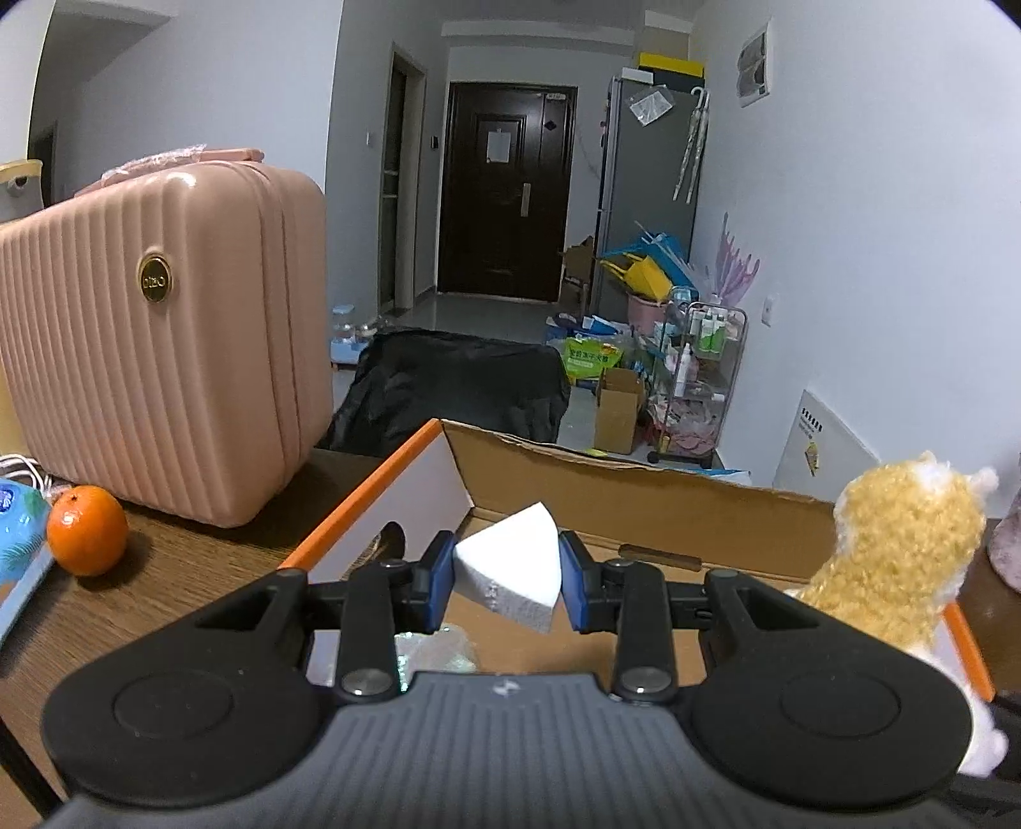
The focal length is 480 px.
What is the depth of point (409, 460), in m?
0.266
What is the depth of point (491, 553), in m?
0.143
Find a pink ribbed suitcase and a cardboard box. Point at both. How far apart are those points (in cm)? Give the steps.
Pink ribbed suitcase: pixel (164, 340), depth ≈ 20.8 cm
Cardboard box: pixel (618, 395), depth ≈ 188.7 cm
Gap across the image ≈ 63.6 cm
Depth gap = 188.7 - 20.8 = 167.9 cm
Total distance = sqrt(gap across the image^2 + depth gap^2) = sqrt(63.6^2 + 167.9^2) = 179.5 cm
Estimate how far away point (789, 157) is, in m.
1.222
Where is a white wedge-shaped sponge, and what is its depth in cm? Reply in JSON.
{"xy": [508, 565], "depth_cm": 14.0}
